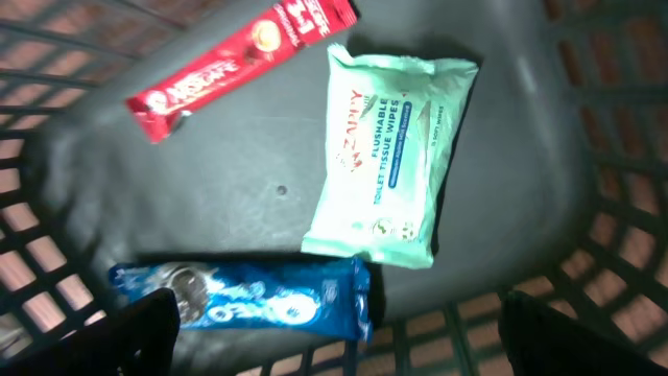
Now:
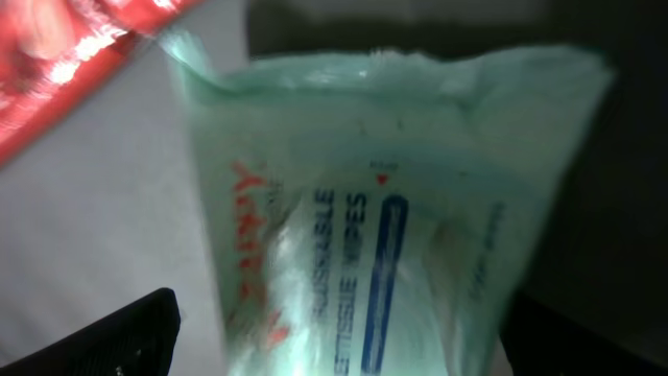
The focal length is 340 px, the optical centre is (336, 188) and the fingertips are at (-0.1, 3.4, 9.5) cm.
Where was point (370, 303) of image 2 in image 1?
[395, 148]
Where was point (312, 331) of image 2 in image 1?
[371, 162]
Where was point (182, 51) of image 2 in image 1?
[334, 50]
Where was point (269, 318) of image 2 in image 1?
[354, 155]
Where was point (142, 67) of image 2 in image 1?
[302, 57]
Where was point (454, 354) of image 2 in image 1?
[426, 171]
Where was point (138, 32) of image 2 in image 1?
[305, 44]
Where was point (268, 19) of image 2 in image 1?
[355, 44]
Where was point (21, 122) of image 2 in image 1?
[241, 77]
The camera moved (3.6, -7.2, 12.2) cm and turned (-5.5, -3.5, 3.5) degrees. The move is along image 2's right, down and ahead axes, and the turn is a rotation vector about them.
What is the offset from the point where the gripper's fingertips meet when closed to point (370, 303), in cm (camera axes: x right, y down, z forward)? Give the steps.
Same point in image 1: (395, 148)
Lens distortion: small
Corrected for the turn = (395, 148) rotated by (5.5, 3.5, -3.5) degrees = (414, 109)
Parallax in y = 109 − 303 = -194 px
Pixels from centre = 109 − 188 = -79 px
Depth = (focal length × move down − pixels from centre × move ahead) / parallax = (340 × (-7.2) − (-79) × 12.2) / (-194) = (-2448 − (-963.8)) / (-194) = -1484.2 / (-194) = 7.7 cm
Right of the camera = (x − centre x) × depth / focal length = (370 − 336) × 7.7 / 340 = 0.8 cm
Down from the camera = (y − centre y) × depth / focal length = (303 − 188) × 7.7 / 340 = 2.6 cm
Offset = (right, down, depth) − fingertips = (0.8, 2.6, 7.7) − (-0.1, 3.4, 9.5) = (0.9, -0.8, -1.8) cm
Between the fingers? maybe
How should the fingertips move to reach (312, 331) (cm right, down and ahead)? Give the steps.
Same point in image 1: (371, 162)
Lens distortion: small
Corrected for the turn = (371, 162) rotated by (5.5, 3.5, -3.5) degrees = (390, 126)
Parallax in y = 126 − 331 = -205 px
Pixels from centre = 126 − 188 = -62 px
Depth = (focal length × move down − pixels from centre × move ahead) / parallax = (340 × (-7.2) − (-62) × 12.2) / (-205) = (-2448 − (-756.4)) / (-205) = -1691.6 / (-205) = 8.3 cm
Right of the camera = (x − centre x) × depth / focal length = (312 − 336) × 8.3 / 340 = -0.6 cm
Down from the camera = (y − centre y) × depth / focal length = (331 − 188) × 8.3 / 340 = 3.5 cm
Offset = (right, down, depth) − fingertips = (-0.6, 3.5, 8.3) − (-0.1, 3.4, 9.5) = (-0.5, 0.1, -1.2) cm
Between the fingers? yes
